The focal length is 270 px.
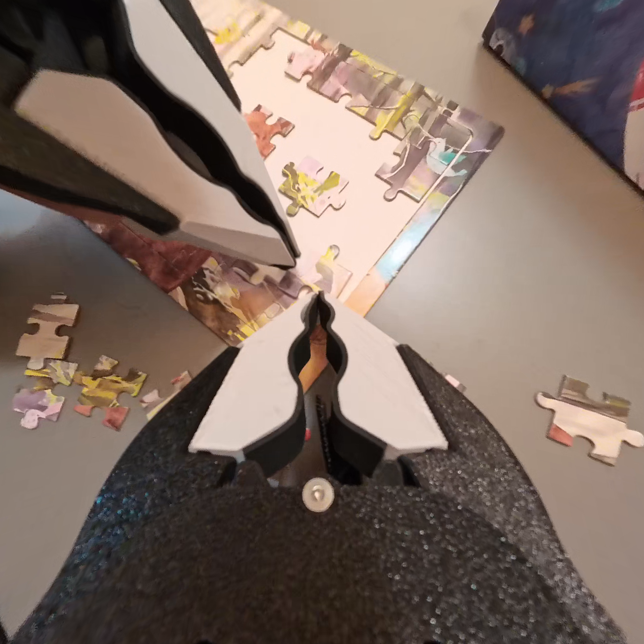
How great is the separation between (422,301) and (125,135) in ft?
0.477

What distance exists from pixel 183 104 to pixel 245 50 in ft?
0.565

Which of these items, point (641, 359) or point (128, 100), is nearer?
point (128, 100)

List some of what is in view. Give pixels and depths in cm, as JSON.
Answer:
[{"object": "dark blue box", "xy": [575, 69], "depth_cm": 15.8}]

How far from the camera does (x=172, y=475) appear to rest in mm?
58

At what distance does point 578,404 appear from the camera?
0.139 meters

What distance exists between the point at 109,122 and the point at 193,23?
55mm

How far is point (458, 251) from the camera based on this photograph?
0.161 meters

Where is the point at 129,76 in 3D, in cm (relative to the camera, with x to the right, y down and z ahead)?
(-6.0, -7.7, 8.5)

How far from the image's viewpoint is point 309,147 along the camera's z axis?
0.183 metres

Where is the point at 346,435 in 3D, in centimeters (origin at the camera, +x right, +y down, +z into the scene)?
(0.7, 3.0, 7.1)

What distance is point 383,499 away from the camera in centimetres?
5.1

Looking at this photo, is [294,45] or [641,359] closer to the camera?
[641,359]

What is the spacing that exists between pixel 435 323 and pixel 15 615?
265 millimetres

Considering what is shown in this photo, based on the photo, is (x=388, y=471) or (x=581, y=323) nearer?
(x=388, y=471)

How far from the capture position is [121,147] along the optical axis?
0.078m

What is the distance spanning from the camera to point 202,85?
9.7cm

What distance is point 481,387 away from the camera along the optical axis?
145mm
